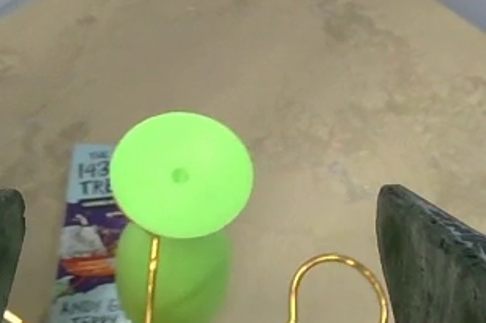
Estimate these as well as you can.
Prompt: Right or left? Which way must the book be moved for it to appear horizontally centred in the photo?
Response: right

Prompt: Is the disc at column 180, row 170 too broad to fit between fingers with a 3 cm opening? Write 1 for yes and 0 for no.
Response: 1

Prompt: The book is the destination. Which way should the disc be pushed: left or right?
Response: left

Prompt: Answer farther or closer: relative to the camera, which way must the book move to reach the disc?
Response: closer

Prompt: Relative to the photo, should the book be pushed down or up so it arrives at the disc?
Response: up

